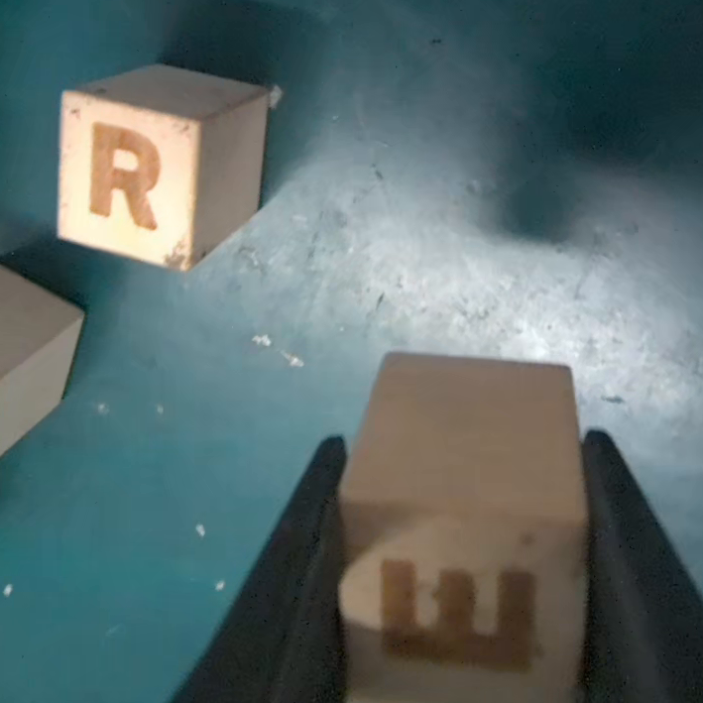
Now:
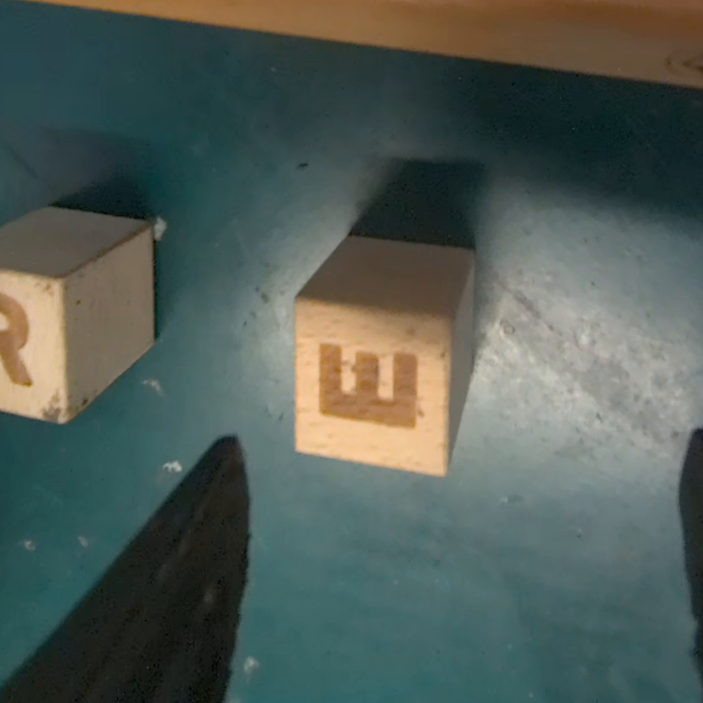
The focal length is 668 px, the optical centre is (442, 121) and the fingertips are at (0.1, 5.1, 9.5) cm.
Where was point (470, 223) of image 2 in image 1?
[599, 119]
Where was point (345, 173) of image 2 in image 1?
[479, 54]
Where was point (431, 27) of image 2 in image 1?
out of view
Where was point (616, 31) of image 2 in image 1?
out of view
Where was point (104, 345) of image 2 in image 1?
[223, 201]
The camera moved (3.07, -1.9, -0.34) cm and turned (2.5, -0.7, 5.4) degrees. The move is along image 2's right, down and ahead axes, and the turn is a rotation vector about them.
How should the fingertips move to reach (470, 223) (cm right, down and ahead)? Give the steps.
Match in image 1: (599, 119)
Lens distortion: small
With the camera's turn undone = (599, 119) rotated by (-2.5, 0.7, -5.4) degrees = (608, 133)
Parallax in x = 608 − 470 = 138 px
Pixels from centre = 608 − 442 = 166 px
Depth = (focal length × move right − pixels from centre × move ahead) / parallax = (668 × 3.07 − 166 × (-0.34)) / 138 = (2050.76 − (-56.44)) / 138 = 2107.2 / 138 = 15.3 cm
Right of the camera = (x − centre x) × depth / focal length = (470 − 442) × 15.3 / 668 = 0.6 cm
Down from the camera = (y − centre y) × depth / focal length = (223 − 121) × 15.3 / 668 = 2.3 cm
From the fingertips = (right, down, depth) − fingertips = (0.6, 2.3, 15.3) − (0.1, 5.1, 9.5) = (0.5, -2.8, 5.8) cm
Would closing now pinch that exact spot? no
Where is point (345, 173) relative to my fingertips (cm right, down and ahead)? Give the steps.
Match in image 1: (479, 54)
Lens distortion: small
With the camera's turn undone = (479, 54) rotated by (-2.5, 0.7, -5.4) degrees = (482, 80)
Parallax in x = 482 − 345 = 137 px
Pixels from centre = 482 − 442 = 40 px
Depth = (focal length × move right − pixels from centre × move ahead) / parallax = (668 × 3.07 − 40 × (-0.34)) / 137 = (2050.76 − (-13.6)) / 137 = 2064.36 / 137 = 15.1 cm
Right of the camera = (x − centre x) × depth / focal length = (345 − 442) × 15.1 / 668 = -2.2 cm
Down from the camera = (y − centre y) × depth / focal length = (173 − 121) × 15.1 / 668 = 1.2 cm
From the fingertips = (right, down, depth) − fingertips = (-2.2, 1.2, 15.1) − (0.1, 5.1, 9.5) = (-2.3, -3.9, 5.6) cm
Would closing now pinch that exact spot? no
